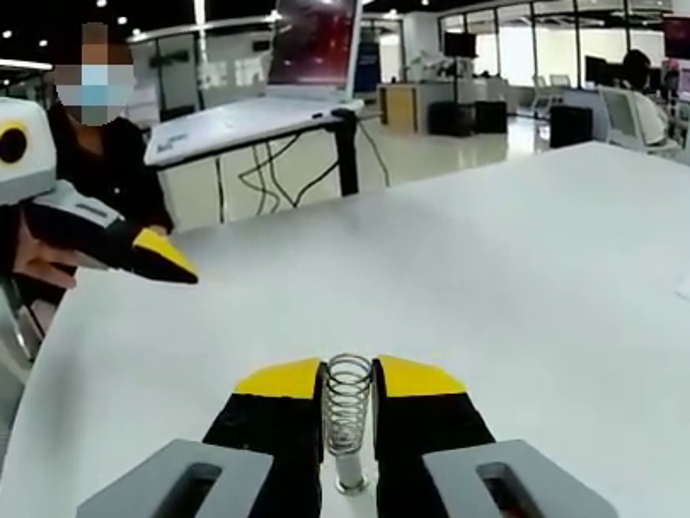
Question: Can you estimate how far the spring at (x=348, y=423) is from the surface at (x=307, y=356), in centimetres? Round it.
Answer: 14 centimetres.

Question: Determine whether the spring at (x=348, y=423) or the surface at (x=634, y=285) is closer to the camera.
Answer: The spring at (x=348, y=423).

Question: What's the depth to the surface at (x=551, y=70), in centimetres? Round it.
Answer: 434 centimetres.

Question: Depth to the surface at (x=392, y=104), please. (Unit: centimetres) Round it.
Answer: 481 centimetres.

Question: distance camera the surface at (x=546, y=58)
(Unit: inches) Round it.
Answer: 170 inches.

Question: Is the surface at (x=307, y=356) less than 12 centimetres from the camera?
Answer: No.

